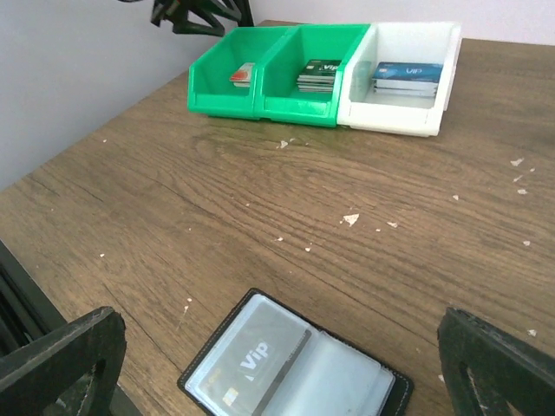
How far must I translate sideways so my jaws align with the dark grey Vip card at column 244, row 379?
A: left: 2.8 cm
B: right: 2.8 cm
A: left: 2.8 cm
In the end effector frame, what up/down move lines me up with the dark grey Vip card at column 244, row 379?
A: down: 16.0 cm
B: up: 16.0 cm
A: down: 16.0 cm
Can you tell me the distance from the gripper's fingers to the shared card holder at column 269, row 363?
A: 19.2 cm
B: 4.2 cm
C: 9.0 cm
A: 19.2 cm
What forward advance puts the fingertips level with the dark grey Vip card at column 244, row 379?
A: 22.4 cm
B: 10.8 cm
B: 10.8 cm
